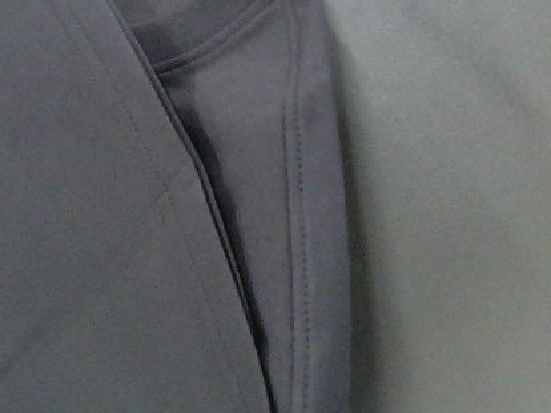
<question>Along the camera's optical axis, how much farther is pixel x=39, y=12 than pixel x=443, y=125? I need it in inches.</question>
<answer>That's about 1.2 in.</answer>
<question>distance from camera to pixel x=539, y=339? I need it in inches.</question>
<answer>About 8.0 in from the camera.</answer>
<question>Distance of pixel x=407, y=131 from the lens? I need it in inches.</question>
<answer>8.2 in or so.</answer>
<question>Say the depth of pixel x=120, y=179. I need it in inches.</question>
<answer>It's about 9.1 in away.</answer>
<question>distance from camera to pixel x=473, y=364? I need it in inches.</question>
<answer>It's roughly 8.2 in from the lens.</answer>
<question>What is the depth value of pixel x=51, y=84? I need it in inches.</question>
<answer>Estimated at 9.4 in.</answer>
